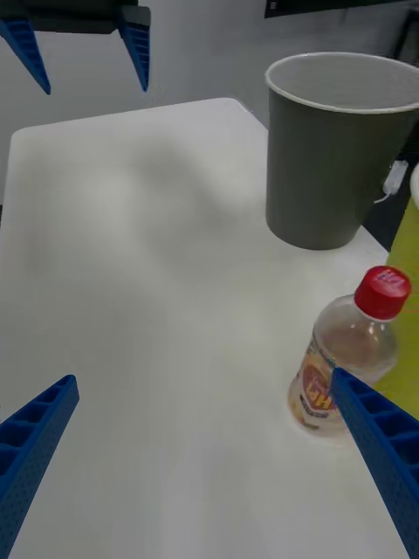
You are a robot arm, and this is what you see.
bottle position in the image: (349, 359)
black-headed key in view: No.
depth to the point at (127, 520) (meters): 0.312
